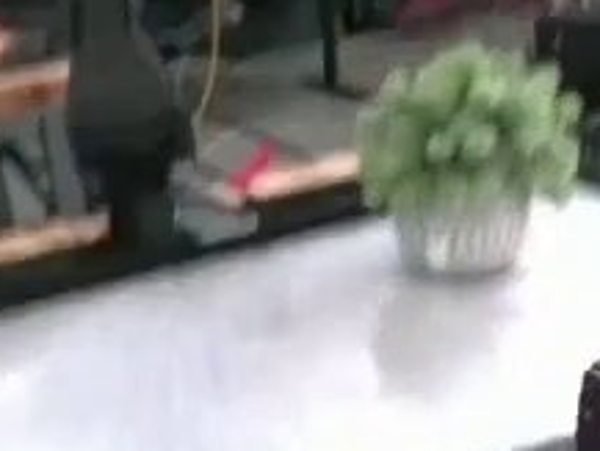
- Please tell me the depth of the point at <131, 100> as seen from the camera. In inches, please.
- roughly 24.9in
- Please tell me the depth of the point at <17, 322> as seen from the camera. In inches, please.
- roughly 24.7in
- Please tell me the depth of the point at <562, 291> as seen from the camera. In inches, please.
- roughly 23.4in
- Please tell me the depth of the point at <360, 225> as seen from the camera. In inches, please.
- roughly 29.1in
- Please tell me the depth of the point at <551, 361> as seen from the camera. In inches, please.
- roughly 20.1in
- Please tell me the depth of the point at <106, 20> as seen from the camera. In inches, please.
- roughly 24.1in
